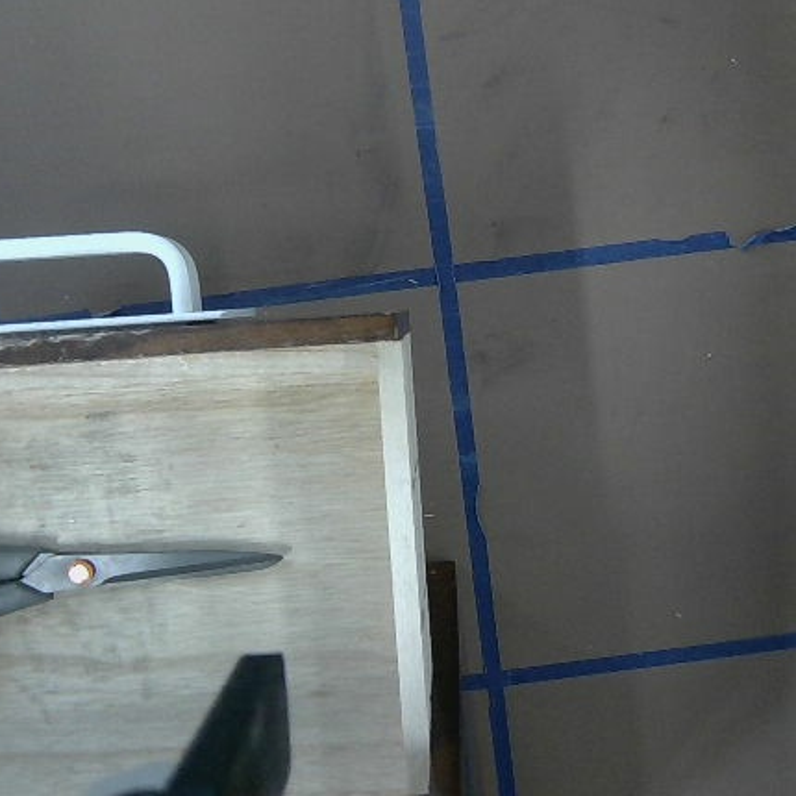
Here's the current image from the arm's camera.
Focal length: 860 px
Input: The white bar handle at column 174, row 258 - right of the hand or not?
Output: no
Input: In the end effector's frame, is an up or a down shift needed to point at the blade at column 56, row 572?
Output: down
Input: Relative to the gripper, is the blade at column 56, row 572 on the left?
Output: yes
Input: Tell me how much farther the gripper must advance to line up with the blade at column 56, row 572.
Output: 183 millimeters
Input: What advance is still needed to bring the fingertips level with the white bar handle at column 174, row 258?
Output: 157 millimeters
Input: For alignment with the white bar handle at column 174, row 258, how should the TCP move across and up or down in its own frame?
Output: left: 122 millimeters / up: 78 millimeters
